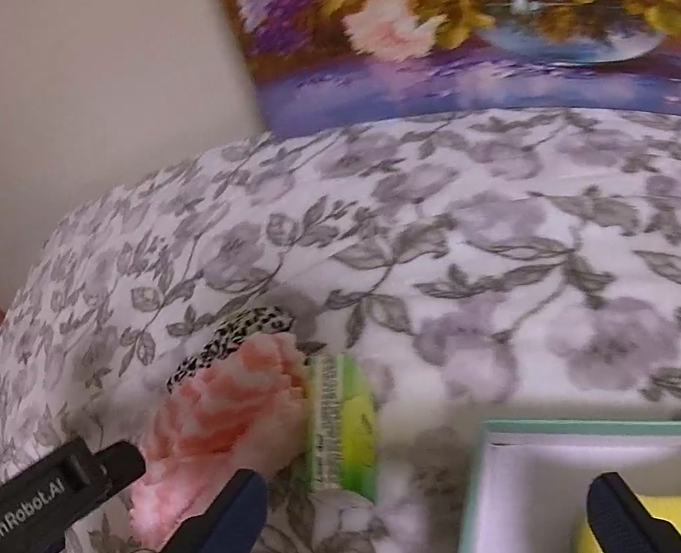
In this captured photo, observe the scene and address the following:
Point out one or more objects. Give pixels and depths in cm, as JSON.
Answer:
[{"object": "box", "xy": [470, 530], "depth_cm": 13.6}, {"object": "green packet", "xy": [342, 427], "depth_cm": 16.4}]

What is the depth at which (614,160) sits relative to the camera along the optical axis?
266 mm

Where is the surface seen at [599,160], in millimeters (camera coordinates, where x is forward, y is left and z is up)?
(271, -192, 100)

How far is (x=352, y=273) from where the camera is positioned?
0.277 meters

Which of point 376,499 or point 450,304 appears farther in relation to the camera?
point 450,304

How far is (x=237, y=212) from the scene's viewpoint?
1.256 ft

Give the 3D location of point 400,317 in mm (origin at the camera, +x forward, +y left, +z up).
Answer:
(241, -35, -24)

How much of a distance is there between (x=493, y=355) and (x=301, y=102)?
326mm

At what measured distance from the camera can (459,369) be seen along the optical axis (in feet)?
0.683

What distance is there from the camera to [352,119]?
40.6cm

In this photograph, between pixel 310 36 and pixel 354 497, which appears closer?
pixel 354 497

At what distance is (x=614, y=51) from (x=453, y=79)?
0.497ft

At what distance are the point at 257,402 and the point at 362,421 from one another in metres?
0.049

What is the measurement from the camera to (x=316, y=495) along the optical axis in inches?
6.04

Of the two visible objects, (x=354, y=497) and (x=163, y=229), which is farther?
(x=163, y=229)

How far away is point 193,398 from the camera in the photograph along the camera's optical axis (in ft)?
0.687

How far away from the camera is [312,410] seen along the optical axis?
173 millimetres

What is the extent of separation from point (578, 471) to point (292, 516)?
0.481ft
